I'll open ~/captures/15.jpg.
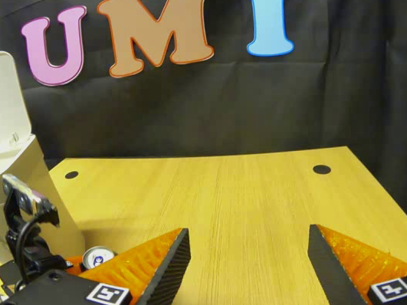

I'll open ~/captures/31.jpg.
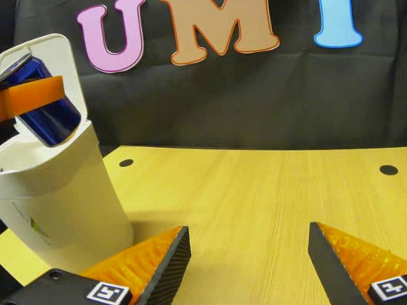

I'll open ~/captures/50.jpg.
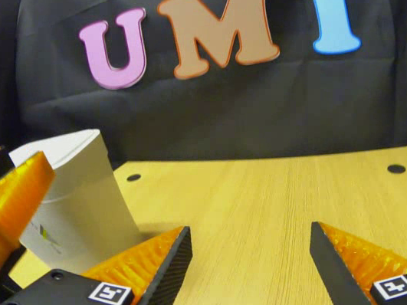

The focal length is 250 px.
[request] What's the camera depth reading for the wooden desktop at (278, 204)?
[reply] 54.3 cm
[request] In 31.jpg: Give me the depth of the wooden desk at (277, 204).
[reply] 52.9 cm
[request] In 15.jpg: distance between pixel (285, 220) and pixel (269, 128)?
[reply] 42.4 cm
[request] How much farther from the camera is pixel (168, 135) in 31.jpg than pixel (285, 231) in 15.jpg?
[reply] 43.7 cm
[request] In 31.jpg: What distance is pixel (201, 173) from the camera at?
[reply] 71.2 cm
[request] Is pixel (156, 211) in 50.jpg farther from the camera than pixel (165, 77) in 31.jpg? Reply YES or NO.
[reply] NO
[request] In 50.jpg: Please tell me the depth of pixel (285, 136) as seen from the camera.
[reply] 78.1 cm
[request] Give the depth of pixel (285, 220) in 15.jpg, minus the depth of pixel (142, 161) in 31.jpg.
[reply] -33.4 cm
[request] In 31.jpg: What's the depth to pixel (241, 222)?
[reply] 49.7 cm
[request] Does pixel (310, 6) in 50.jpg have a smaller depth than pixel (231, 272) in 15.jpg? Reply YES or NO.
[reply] NO
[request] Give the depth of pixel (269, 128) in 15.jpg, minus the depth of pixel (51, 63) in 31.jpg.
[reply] 47.5 cm
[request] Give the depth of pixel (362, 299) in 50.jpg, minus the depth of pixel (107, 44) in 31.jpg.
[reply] -73.6 cm
